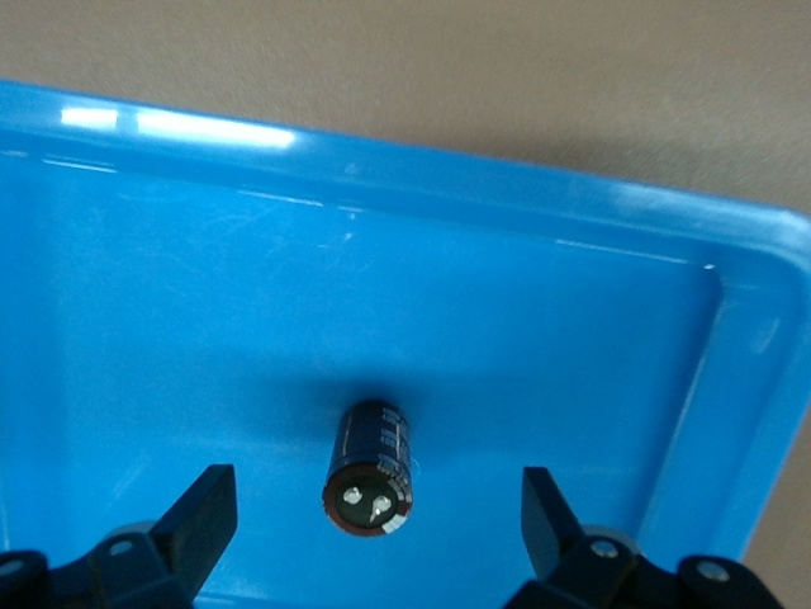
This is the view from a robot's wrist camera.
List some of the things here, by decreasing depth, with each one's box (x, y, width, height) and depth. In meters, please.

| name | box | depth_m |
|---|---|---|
| blue plastic tray | [0, 84, 811, 525] | 0.188 |
| black cylindrical capacitor | [322, 401, 91, 136] | 0.162 |

